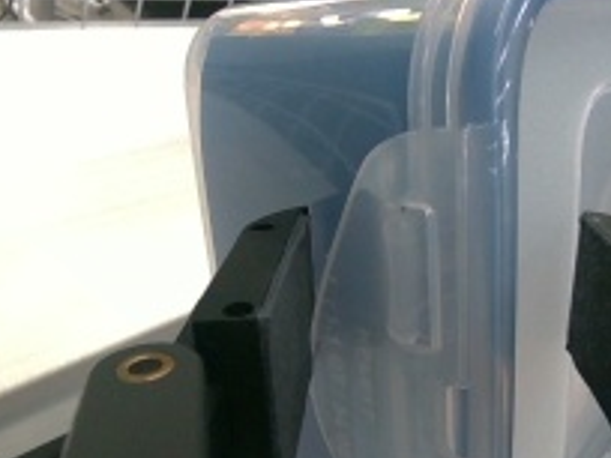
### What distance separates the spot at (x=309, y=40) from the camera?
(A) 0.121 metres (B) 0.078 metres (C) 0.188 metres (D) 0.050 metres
(A)

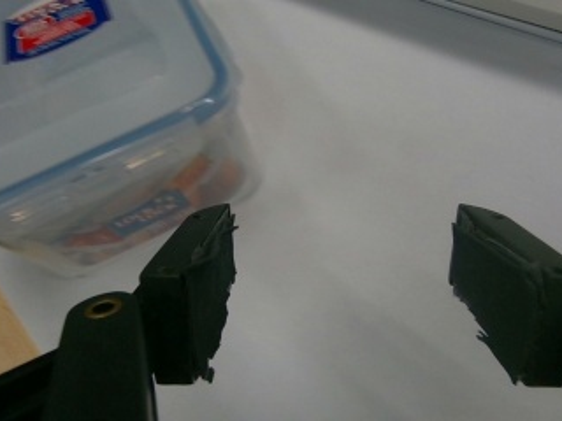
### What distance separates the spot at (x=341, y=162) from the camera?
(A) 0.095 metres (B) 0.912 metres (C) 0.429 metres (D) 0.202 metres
(D)

